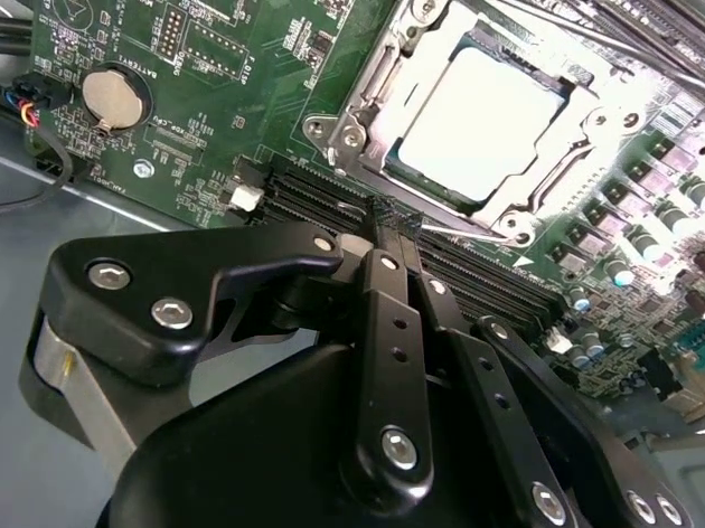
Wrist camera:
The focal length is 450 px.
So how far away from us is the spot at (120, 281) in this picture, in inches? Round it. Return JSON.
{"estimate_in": 3}

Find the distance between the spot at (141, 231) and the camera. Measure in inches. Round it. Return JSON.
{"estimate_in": 7}

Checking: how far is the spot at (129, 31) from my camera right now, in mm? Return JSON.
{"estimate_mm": 142}

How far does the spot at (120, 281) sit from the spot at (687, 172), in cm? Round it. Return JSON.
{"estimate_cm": 19}

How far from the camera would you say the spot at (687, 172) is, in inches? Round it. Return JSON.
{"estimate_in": 6}

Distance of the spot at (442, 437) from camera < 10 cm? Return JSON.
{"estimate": true}

